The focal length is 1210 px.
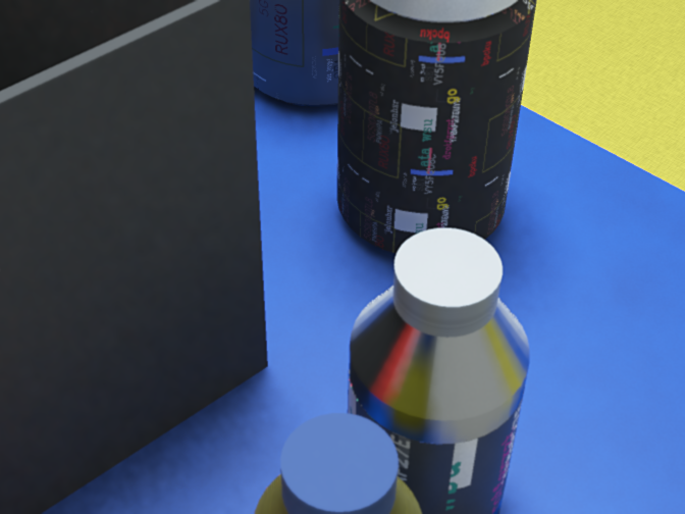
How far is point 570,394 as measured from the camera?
45.4 cm

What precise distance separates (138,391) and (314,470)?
0.124 m

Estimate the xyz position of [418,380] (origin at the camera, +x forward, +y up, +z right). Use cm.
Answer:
(34.4, -3.5, 2.2)

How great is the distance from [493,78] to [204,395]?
0.155 metres

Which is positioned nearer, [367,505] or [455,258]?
[367,505]

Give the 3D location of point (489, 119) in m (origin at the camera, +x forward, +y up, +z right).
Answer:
(0.449, 0.051, 0.054)

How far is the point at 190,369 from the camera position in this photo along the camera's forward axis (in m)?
0.427

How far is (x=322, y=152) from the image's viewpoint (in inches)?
21.50

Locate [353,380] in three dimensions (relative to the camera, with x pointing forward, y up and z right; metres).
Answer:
(0.364, -0.037, 0.003)

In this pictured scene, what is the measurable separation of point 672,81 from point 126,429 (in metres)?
1.467

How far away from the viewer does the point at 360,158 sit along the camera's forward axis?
18.56 inches

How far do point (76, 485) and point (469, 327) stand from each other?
16.4 cm

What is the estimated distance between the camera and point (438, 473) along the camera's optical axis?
0.366 meters

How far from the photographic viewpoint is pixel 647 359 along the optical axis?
0.466 m

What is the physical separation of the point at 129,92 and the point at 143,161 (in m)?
0.026

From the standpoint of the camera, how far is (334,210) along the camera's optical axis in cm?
52.0

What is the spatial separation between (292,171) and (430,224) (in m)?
0.085

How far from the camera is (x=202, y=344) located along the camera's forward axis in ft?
1.387

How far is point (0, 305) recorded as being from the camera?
343 mm
